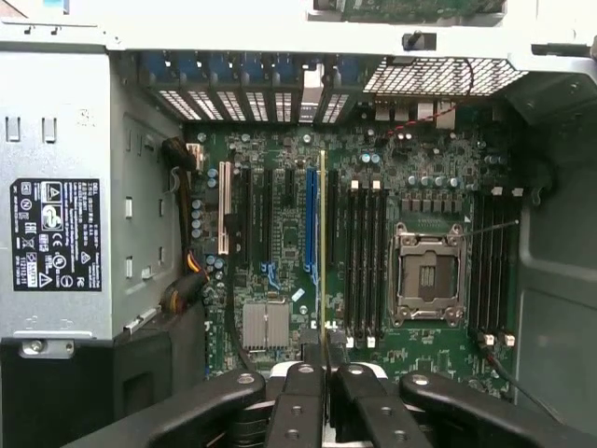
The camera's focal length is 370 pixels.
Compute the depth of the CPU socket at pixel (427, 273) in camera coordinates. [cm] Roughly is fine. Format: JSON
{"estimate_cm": 36}
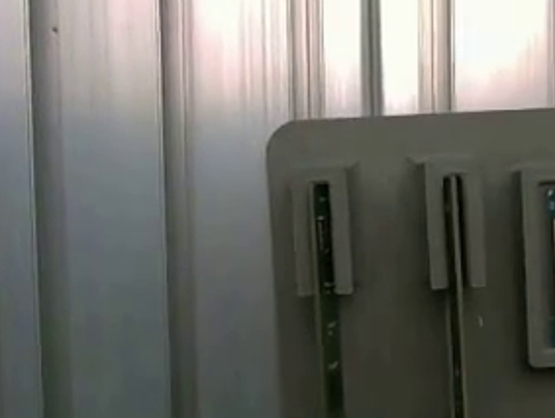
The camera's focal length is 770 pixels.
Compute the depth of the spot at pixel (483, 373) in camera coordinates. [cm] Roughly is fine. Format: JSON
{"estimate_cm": 22}
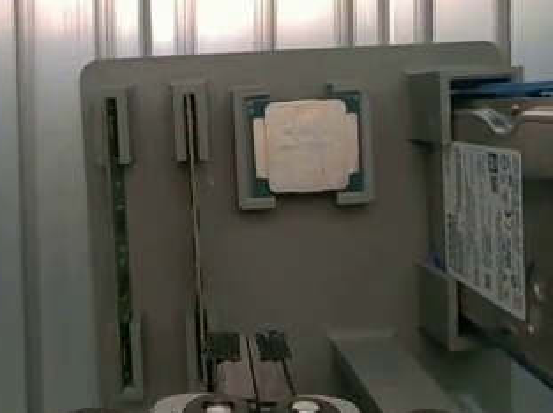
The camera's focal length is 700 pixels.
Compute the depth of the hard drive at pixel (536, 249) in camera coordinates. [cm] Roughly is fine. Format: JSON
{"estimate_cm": 25}
